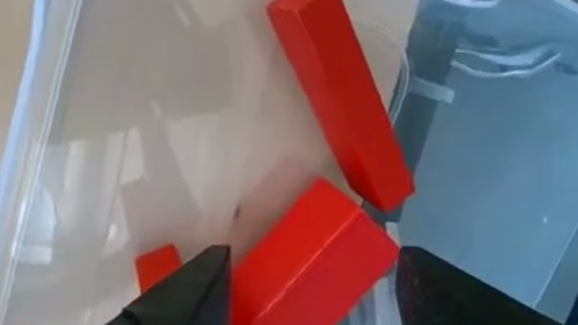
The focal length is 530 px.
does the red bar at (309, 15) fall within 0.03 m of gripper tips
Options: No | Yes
No
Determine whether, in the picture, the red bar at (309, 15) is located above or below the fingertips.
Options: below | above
above
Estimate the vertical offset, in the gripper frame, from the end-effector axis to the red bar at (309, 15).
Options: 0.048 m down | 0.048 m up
0.048 m up
